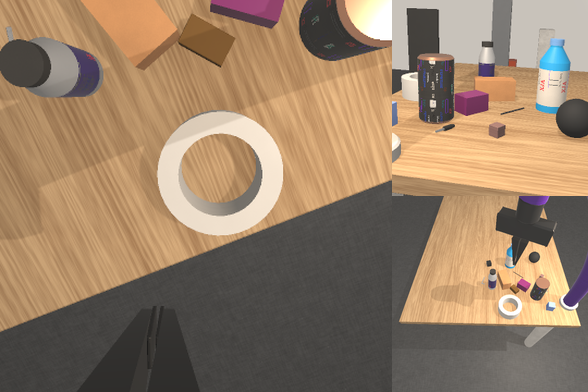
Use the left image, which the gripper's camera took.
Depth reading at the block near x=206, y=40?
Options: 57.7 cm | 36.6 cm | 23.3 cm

36.6 cm

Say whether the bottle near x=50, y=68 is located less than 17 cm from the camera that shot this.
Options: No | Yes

No

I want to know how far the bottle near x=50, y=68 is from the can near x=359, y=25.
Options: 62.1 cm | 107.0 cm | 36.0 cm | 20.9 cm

20.9 cm

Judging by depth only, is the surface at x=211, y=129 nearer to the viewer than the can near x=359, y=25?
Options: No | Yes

No

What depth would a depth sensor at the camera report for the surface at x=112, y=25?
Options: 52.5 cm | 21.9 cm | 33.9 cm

33.9 cm

